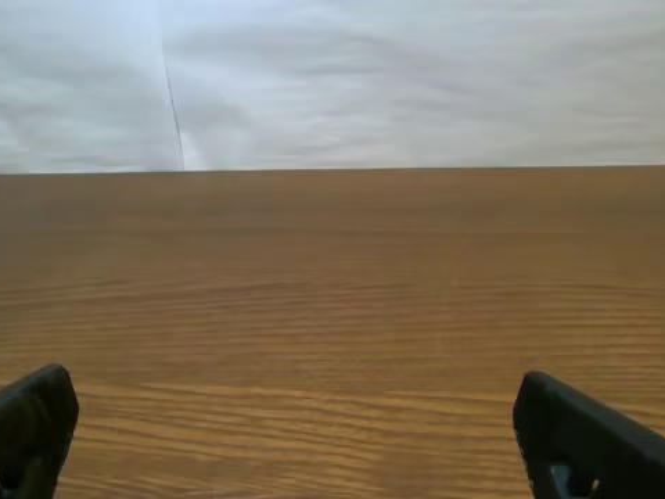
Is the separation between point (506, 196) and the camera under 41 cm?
No
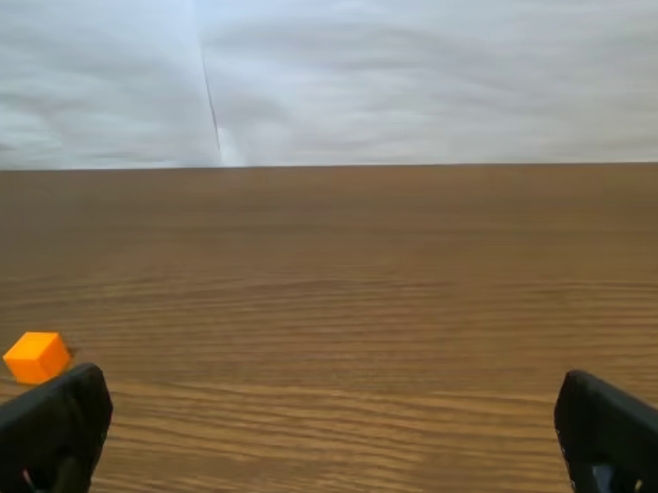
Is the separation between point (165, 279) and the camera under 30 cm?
No
